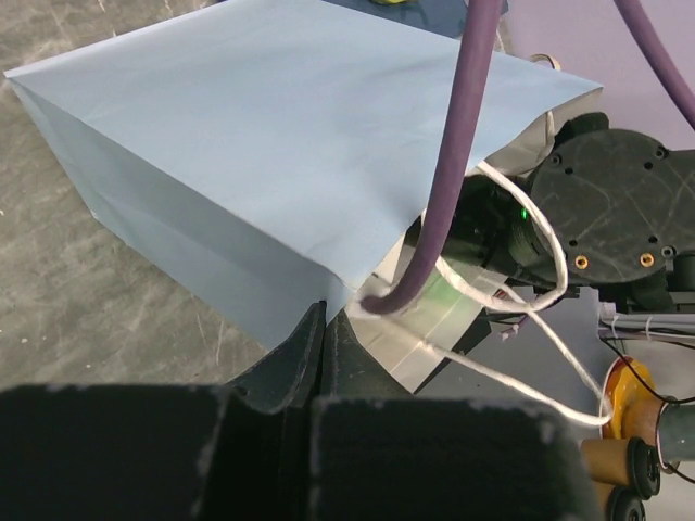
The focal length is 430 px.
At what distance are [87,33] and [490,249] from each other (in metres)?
0.342

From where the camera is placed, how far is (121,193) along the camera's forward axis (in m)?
0.225

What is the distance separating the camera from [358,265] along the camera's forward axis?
12.8 cm

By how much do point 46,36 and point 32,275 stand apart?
177 mm

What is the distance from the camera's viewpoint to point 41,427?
32 mm

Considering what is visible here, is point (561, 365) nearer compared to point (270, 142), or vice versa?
point (270, 142)

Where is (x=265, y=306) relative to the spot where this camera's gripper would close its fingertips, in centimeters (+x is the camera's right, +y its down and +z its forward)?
(-2.8, 0.1, 3.0)

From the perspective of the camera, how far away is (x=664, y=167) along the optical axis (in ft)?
0.491

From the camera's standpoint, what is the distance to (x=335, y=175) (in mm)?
160

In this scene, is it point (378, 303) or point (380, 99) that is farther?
point (380, 99)

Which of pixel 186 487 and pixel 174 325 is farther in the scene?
pixel 174 325

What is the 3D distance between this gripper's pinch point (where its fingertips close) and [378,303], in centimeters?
1.9

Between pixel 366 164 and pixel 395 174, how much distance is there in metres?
0.013

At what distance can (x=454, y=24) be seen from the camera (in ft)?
1.948

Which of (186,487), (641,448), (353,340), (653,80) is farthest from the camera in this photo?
(641,448)

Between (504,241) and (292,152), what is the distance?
0.115 meters

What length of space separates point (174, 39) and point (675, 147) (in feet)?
2.299

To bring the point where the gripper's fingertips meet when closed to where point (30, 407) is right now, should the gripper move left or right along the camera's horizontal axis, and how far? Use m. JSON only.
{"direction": "left", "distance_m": 0.019}

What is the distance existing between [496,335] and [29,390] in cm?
62.4

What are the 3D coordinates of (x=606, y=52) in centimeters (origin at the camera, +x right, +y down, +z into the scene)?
(39.5, -32.0, 63.8)

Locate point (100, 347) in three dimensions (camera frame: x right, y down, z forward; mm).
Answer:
(-186, 64, 319)

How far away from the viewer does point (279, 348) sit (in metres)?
0.100

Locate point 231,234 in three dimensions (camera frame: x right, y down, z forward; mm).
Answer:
(-43, -11, 161)

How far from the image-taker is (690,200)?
0.147m

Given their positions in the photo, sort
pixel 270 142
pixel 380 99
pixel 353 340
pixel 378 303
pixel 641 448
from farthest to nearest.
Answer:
pixel 641 448 → pixel 380 99 → pixel 270 142 → pixel 378 303 → pixel 353 340

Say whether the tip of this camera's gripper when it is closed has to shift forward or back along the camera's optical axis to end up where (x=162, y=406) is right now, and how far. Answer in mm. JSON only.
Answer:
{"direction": "back", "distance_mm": 117}

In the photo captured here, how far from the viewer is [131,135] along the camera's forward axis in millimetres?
189
